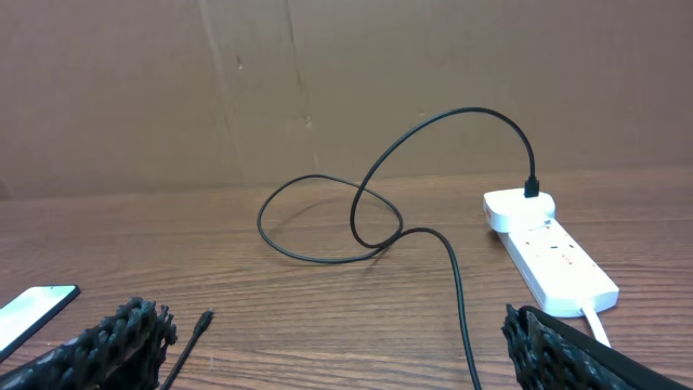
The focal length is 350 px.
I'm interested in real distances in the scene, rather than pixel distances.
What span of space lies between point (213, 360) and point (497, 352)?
0.25 meters

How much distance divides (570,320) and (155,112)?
2.300ft

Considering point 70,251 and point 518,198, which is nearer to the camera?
point 518,198

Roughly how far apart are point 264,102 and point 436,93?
0.944 feet

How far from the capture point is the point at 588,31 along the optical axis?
1.603ft

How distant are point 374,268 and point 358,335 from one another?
0.10 meters

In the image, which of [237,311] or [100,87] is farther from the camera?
[100,87]

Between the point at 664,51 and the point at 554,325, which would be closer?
the point at 554,325

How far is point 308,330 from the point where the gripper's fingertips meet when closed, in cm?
26.0

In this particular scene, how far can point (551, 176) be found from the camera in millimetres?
559

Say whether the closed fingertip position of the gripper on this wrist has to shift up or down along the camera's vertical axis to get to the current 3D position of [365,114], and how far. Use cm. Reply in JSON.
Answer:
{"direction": "up", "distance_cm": 16.6}

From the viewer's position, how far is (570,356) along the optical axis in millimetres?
72

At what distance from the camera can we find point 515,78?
52.9 centimetres

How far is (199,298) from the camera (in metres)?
0.40

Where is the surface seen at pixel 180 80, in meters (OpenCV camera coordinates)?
(-0.287, -0.198, 0.616)

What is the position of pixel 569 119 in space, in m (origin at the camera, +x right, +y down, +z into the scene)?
(0.351, -0.114, 0.543)

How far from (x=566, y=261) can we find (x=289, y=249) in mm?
314

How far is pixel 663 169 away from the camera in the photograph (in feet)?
1.74

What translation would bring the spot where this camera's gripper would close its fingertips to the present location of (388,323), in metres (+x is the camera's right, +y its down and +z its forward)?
(0.042, 0.087, 0.235)

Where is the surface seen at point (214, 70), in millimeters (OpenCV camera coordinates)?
(-219, -208, 596)

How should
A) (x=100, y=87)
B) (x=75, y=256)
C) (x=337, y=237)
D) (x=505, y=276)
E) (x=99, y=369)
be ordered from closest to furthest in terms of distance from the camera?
(x=99, y=369) → (x=505, y=276) → (x=337, y=237) → (x=75, y=256) → (x=100, y=87)

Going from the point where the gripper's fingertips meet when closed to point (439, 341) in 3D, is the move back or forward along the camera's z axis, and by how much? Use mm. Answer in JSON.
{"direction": "forward", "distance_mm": 209}

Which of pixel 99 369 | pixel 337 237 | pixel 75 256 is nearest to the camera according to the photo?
pixel 99 369

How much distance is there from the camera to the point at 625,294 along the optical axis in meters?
0.32

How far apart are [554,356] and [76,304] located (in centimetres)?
50.6

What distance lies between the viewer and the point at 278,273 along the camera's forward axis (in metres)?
0.42

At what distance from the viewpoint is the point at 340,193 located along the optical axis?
599 mm
